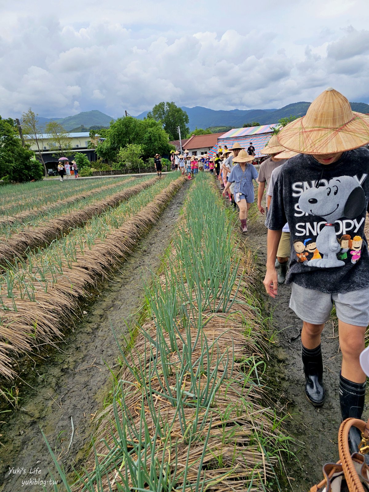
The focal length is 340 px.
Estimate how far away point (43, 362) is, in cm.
306.2
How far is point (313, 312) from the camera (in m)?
2.28
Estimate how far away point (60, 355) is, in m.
3.18
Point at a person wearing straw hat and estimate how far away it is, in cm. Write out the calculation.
Pixel: (286, 229)
Opposite edges: (279, 153), (282, 283)
Span in the image = √((282 − 279)² + (283 − 153)²) = 130 px
True span ≈ 148.3 cm
Distance from the camera = focal length × true span ÷ span in the image = 340 × 148.3 ÷ 130 = 387.9 cm
